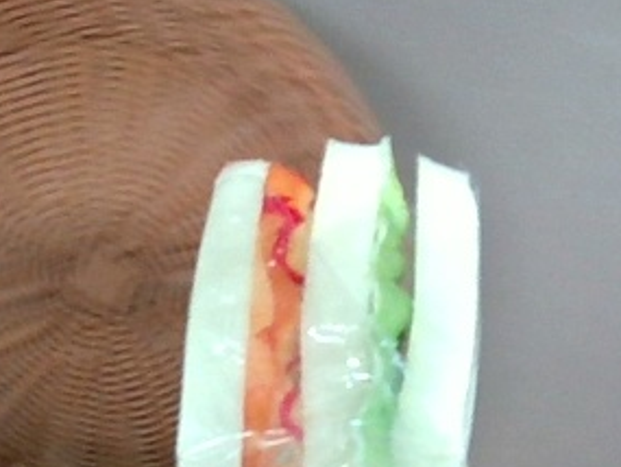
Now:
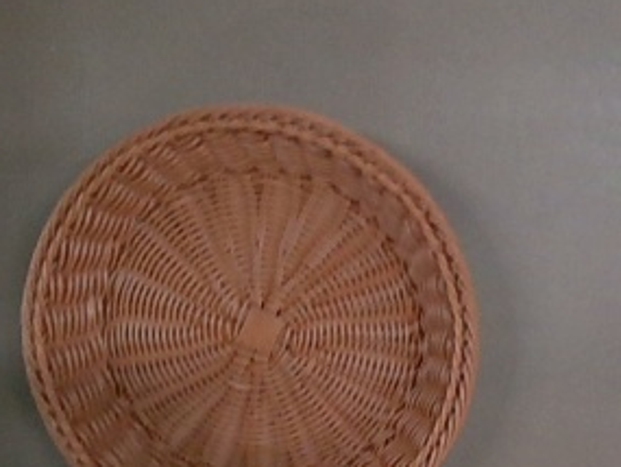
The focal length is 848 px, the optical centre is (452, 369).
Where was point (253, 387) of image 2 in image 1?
[100, 355]
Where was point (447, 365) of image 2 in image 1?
hidden
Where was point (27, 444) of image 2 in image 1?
out of view
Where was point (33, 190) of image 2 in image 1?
out of view
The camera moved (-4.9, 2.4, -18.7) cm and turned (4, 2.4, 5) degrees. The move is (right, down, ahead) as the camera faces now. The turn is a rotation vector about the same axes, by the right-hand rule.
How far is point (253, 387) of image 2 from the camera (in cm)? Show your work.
Match in image 1: (100, 355)
Lens distortion: small
Without the rotation = (100, 355) rotated by (-4, -2.4, -5) degrees = (59, 447)
Shift in x = 59 - 253 = -194 px
Pixels from centre = 59 - 452 = -393 px
Depth = (focal length * move right - pixels from centre * move ahead) / shift = (848 * (-4.9) - (-393) * (-18.7)) / (-194) = (-4155.2 - 7349.1) / (-194) = -11504.3 / (-194) = 59.3 cm
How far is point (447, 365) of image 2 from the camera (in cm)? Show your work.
Match in image 1: hidden, so can't triangulate
Estimated depth ~ 55.8 cm
